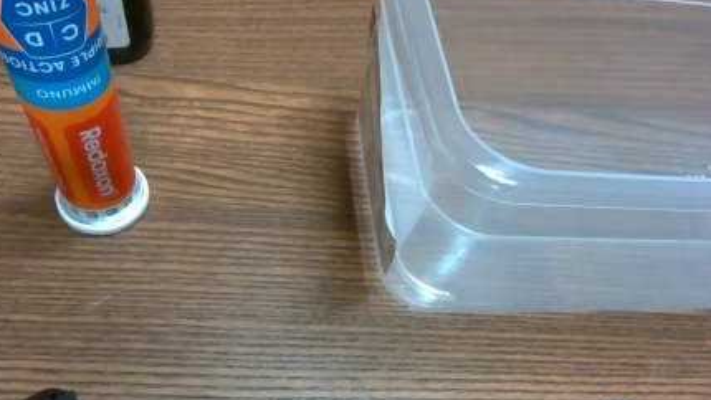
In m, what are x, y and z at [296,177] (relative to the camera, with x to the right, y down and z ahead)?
(-0.026, -0.009, 0.235)

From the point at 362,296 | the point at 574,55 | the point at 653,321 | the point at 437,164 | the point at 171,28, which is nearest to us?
the point at 437,164

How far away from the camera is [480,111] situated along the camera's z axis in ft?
0.924

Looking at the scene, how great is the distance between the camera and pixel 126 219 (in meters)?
0.201

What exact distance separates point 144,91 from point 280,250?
102 millimetres

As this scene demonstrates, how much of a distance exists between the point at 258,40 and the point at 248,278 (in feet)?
0.444

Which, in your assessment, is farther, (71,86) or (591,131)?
(591,131)

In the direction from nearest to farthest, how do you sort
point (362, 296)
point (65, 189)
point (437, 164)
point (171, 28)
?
point (437, 164)
point (65, 189)
point (362, 296)
point (171, 28)

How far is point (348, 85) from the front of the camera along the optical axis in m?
0.273

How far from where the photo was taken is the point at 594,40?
0.337m

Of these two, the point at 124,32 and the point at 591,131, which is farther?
the point at 591,131

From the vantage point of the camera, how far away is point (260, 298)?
0.656 ft

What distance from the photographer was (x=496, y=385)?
199 mm

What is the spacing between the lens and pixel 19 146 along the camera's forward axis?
8.50 inches

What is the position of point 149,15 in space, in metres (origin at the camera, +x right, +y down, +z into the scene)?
(-0.094, -0.084, 0.245)

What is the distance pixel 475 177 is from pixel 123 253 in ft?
0.453

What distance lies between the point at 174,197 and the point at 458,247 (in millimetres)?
120

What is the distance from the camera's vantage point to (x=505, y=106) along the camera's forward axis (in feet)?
0.943

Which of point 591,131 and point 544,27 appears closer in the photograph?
point 591,131

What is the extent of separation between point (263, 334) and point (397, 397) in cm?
5.3

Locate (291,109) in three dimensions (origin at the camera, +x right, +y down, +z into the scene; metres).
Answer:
(-0.030, -0.042, 0.257)

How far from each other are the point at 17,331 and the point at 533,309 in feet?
0.628

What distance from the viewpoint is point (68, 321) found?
181 millimetres
